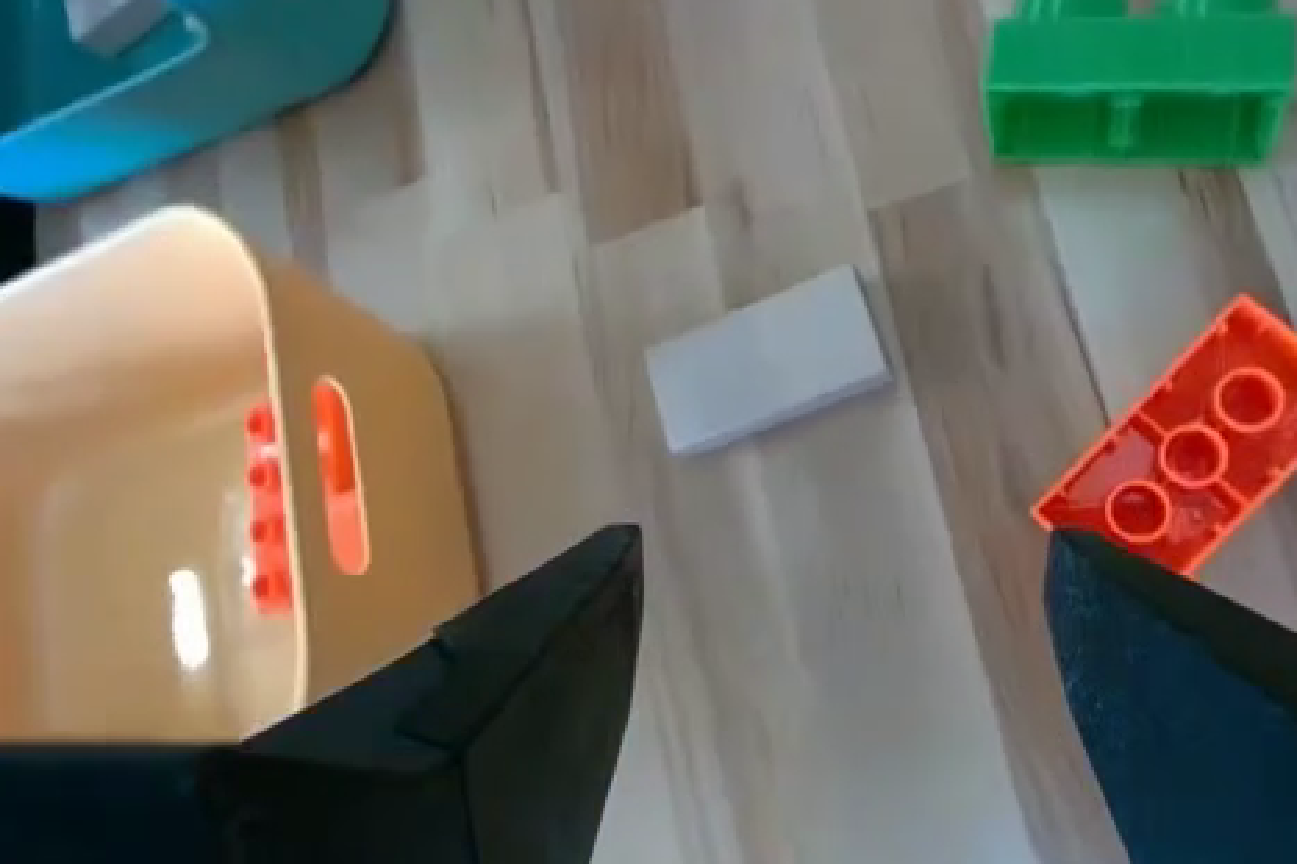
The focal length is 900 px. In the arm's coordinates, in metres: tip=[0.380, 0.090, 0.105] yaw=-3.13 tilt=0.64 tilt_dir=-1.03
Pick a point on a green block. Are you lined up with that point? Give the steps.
Green block: pixel (1115, 87)
Going straight down, the gripper lands at: (992, 580)
Error right in the picture ~ 0.035 m
Error up in the picture ~ 0.104 m
Picture right, in the arm's axes = (cos(yaw), sin(yaw)) = (cos(-3.13), sin(-3.13)) = (-1.000, -0.012)
Picture up, in the arm's axes = (-sin(yaw), cos(yaw)) = (0.012, -1.000)
Move = error right * picture right + error up * picture up = 0.035 * (-1.000, -0.012) + 0.104 * (0.012, -1.000) = (-0.034, -0.104) m
New position = tip + move = (0.380, 0.090) + (-0.034, -0.104) = (0.346, -0.014) m
Distance to move = sqrt((-0.034)**2 + (-0.104)**2) = 0.109 m
Lined up (within 0.02 m)? 0.109 >= 0.02, so no
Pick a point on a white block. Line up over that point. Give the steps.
White block: pixel (787, 354)
Going straight down, the gripper lands at: (992, 580)
Error right in the picture ~ -0.046 m
Error up in the picture ~ 0.056 m
Picture right, in the arm's axes = (cos(yaw), sin(yaw)) = (cos(-3.13), sin(-3.13)) = (-1.000, -0.012)
Picture up, in the arm's axes = (-sin(yaw), cos(yaw)) = (0.012, -1.000)
Move = error right * picture right + error up * picture up = -0.046 * (-1.000, -0.012) + 0.056 * (0.012, -1.000) = (0.047, -0.055) m
New position = tip + move = (0.380, 0.090) + (0.047, -0.055) = (0.427, 0.035) m
Distance to move = sqrt(0.047**2 + (-0.055)**2) = 0.072 m
Lined up before the move (within 0.02 m)? 0.072 >= 0.02, so no
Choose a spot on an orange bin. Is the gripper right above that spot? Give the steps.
Orange bin: pixel (95, 515)
Going straight down, the gripper lands at: (992, 580)
Error right in the picture ~ -0.304 m
Error up in the picture ~ 0.024 m
Picture right, in the arm's axes = (cos(yaw), sin(yaw)) = (cos(-3.13), sin(-3.13)) = (-1.000, -0.012)
Picture up, in the arm's axes = (-sin(yaw), cos(yaw)) = (0.012, -1.000)
Move = error right * picture right + error up * picture up = -0.304 * (-1.000, -0.012) + 0.024 * (0.012, -1.000) = (0.304, -0.020) m
New position = tip + move = (0.380, 0.090) + (0.304, -0.020) = (0.684, 0.070) m
Distance to move = sqrt(0.304**2 + (-0.020)**2) = 0.305 m
Lined up (within 0.02 m)? 0.305 >= 0.02, so no
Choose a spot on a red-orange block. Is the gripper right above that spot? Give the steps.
Red-orange block: pixel (1256, 395)
Going straight down, the gripper lands at: (992, 580)
Error right in the picture ~ 0.058 m
Error up in the picture ~ 0.036 m
Picture right, in the arm's axes = (cos(yaw), sin(yaw)) = (cos(-3.13), sin(-3.13)) = (-1.000, -0.012)
Picture up, in the arm's axes = (-sin(yaw), cos(yaw)) = (0.012, -1.000)
Move = error right * picture right + error up * picture up = 0.058 * (-1.000, -0.012) + 0.036 * (0.012, -1.000) = (-0.058, -0.037) m
New position = tip + move = (0.380, 0.090) + (-0.058, -0.037) = (0.322, 0.053) m
Distance to move = sqrt((-0.058)**2 + (-0.037)**2) = 0.069 m
Lined up (within 0.02 m)? 0.069 >= 0.02, so no
